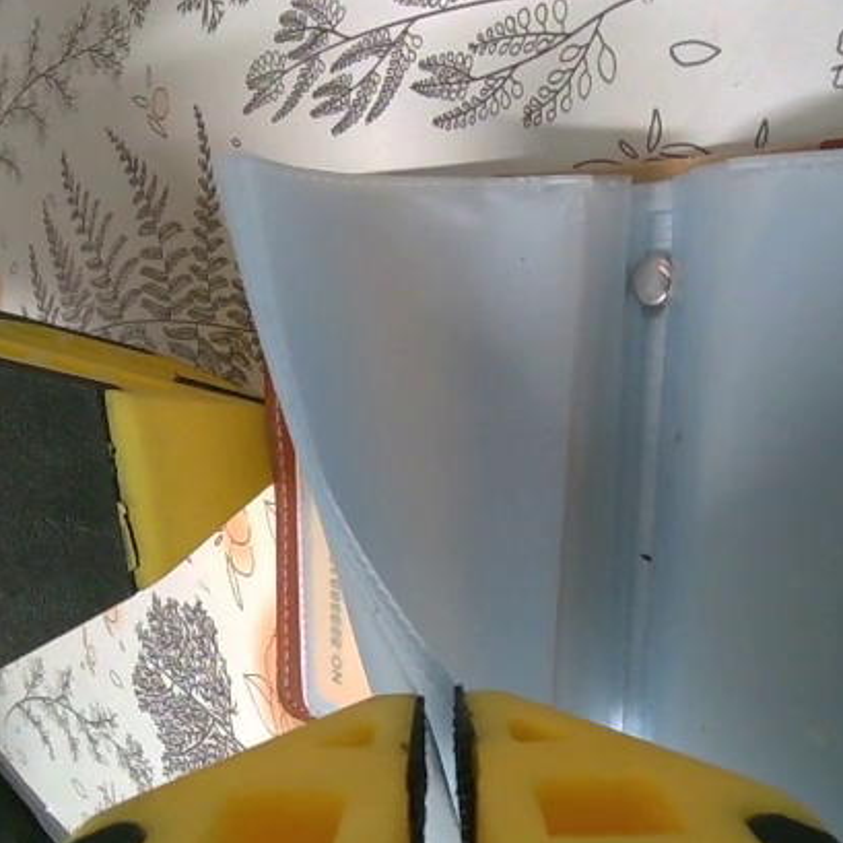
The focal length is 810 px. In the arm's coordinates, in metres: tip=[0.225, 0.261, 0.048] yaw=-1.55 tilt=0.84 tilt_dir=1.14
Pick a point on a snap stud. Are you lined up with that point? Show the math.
Snap stud: at (652, 279)
Spot straight below the gripper: (590, 653)
Offset right in the image ≈ 0.008 m
Offset up in the image ≈ 0.052 m
Image right, in the arm's axes = (cos(yaw), sin(yaw)) = (cos(-1.55), sin(-1.55)) = (0.021, -1.000)
Image up, in the arm's axes = (-sin(yaw), cos(yaw)) = (1.000, 0.021)
Move = offset right × image right + offset up × image up = 0.008 × (0.021, -1.000) + 0.052 × (1.000, 0.021) = (0.052, -0.007) m
Target = tip + move = (0.225, 0.261) + (0.052, -0.007) = (0.277, 0.254) m
Length of the move = √(0.052² + (-0.007)²) = 0.052 m
Lined up (within 0.02 m)? 0.052 ≥ 0.02, so no
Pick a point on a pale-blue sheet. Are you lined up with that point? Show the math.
Pale-blue sheet: at (425, 402)
Spot straight below the gripper: (590, 653)
Offset right in the image ≈ -0.024 m
Offset up in the image ≈ 0.036 m
Image right, in the arm's axes = (cos(yaw), sin(yaw)) = (cos(-1.55), sin(-1.55)) = (0.021, -1.000)
Image up, in the arm's axes = (-sin(yaw), cos(yaw)) = (1.000, 0.021)
Move = offset right × image right + offset up × image up = -0.024 × (0.021, -1.000) + 0.036 × (1.000, 0.021) = (0.035, 0.025) m
Target = tip + move = (0.225, 0.261) + (0.035, 0.025) = (0.260, 0.286) m
Length of the move = √(0.035² + 0.025²) = 0.043 m
Lined up (within 0.02 m)? 0.043 ≥ 0.02, so no
